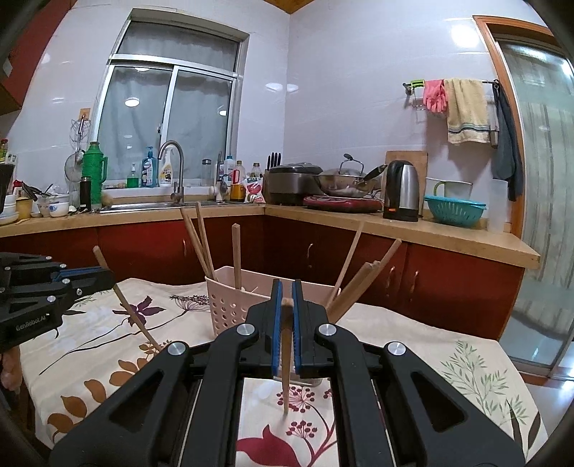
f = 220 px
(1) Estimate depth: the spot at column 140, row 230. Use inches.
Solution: 28.5 in
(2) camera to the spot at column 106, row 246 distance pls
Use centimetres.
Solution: 63.7 cm
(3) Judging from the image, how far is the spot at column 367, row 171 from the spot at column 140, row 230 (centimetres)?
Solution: 124.1 cm
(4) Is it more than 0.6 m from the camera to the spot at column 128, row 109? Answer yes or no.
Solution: Yes
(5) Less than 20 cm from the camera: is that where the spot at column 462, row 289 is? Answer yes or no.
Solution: No
